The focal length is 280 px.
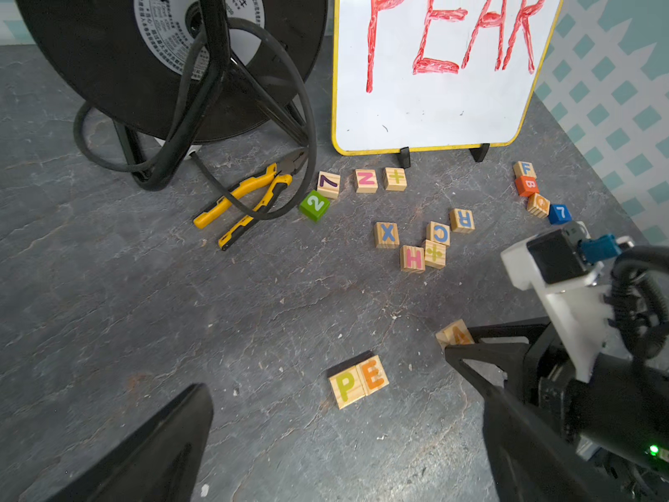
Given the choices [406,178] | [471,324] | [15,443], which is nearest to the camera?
[15,443]

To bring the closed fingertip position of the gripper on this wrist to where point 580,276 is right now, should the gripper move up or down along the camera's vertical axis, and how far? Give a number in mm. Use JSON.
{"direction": "up", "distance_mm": 33}

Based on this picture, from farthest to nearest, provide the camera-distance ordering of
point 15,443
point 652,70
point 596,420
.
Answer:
point 652,70
point 15,443
point 596,420

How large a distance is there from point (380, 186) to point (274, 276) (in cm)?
19.8

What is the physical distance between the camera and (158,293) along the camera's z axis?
30.1 cm

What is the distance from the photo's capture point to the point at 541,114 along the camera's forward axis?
1.863 feet

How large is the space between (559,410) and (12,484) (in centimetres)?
40.6

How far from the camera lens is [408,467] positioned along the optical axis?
0.936ft

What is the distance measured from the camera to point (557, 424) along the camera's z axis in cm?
18.0

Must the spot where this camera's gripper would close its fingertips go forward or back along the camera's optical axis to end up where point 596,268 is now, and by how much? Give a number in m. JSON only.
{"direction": "forward", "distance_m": 0.083}

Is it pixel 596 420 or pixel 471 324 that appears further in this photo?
pixel 471 324

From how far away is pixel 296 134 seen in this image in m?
0.348

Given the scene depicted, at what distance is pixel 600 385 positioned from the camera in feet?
0.577

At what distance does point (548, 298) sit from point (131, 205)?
41.5 centimetres

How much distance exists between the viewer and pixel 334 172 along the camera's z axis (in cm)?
40.5

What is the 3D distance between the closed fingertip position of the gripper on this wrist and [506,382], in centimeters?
19.0

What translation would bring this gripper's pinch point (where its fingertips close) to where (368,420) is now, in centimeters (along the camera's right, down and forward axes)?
(3.2, 11.7, 19.8)

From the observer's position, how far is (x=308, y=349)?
0.309 m

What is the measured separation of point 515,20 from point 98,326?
0.612 metres

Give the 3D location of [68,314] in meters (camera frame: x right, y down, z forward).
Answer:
(-0.254, 0.057, 0.280)

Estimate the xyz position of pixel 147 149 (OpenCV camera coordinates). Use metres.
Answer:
(-0.234, -0.119, 0.358)

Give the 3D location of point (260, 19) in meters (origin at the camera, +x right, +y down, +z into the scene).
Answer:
(-0.068, -0.203, 0.259)

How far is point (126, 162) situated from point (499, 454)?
0.431m

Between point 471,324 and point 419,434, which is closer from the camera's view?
point 419,434

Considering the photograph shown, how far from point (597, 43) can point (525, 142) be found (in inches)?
9.05

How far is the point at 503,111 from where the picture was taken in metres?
0.438

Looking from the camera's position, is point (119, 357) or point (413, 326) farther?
point (413, 326)
